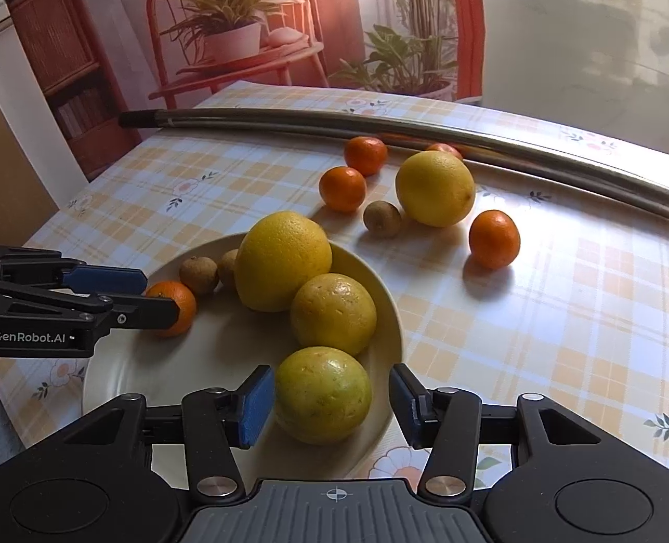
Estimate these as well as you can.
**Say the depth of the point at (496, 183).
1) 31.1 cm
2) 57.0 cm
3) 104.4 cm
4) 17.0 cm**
1)

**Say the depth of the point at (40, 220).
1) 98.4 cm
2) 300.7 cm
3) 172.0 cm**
1)

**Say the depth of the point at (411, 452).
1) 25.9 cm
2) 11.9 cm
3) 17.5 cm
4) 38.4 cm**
3)

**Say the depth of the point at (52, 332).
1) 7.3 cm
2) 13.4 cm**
2)

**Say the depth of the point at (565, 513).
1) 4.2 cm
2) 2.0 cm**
1)

